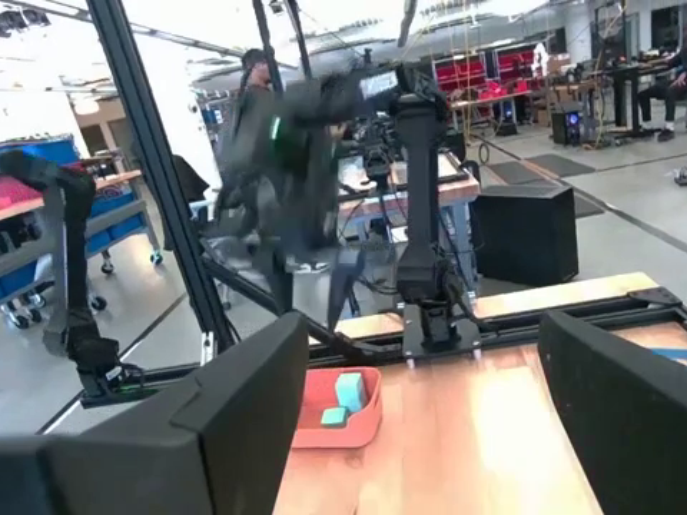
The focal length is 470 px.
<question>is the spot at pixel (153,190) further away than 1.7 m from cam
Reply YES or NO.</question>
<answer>NO</answer>
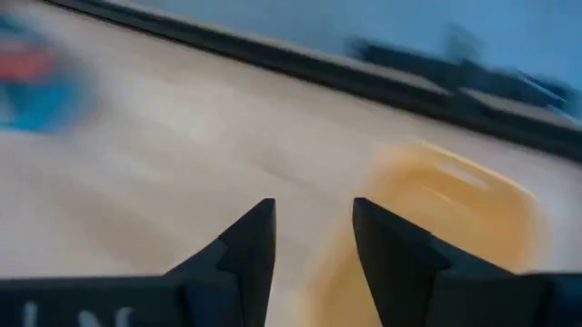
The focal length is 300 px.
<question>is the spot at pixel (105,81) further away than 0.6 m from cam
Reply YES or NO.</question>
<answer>NO</answer>
